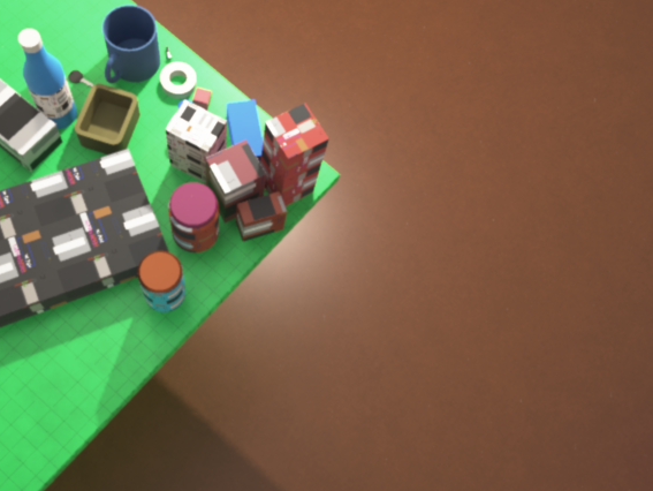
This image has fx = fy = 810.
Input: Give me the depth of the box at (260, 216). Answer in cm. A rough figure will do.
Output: around 128 centimetres
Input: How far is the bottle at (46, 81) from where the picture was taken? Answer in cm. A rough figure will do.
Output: around 124 centimetres
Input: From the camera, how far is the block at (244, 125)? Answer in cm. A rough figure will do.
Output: around 137 centimetres
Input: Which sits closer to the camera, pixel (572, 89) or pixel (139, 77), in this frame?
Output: pixel (139, 77)
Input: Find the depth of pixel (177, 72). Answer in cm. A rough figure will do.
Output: around 143 centimetres
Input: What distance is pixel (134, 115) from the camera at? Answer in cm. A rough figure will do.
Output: around 136 centimetres
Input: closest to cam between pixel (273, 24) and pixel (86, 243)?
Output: pixel (86, 243)
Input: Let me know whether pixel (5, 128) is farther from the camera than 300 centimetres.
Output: no
